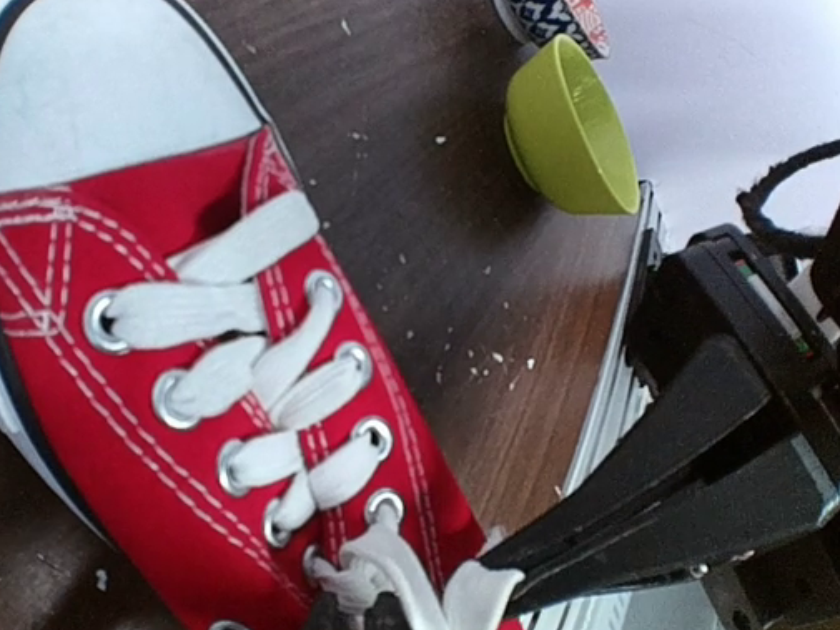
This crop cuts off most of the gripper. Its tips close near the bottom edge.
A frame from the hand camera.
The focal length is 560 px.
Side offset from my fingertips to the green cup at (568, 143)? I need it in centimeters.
10.7 cm to the right

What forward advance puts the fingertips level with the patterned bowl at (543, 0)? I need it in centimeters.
30.5 cm

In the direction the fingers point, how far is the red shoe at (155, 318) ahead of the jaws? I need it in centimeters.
1.3 cm

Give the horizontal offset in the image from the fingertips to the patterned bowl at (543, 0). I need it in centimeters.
12.0 cm to the right

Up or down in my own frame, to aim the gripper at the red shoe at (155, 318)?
Up

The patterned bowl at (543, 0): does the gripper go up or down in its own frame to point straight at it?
Up

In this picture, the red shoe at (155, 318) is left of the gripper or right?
Left

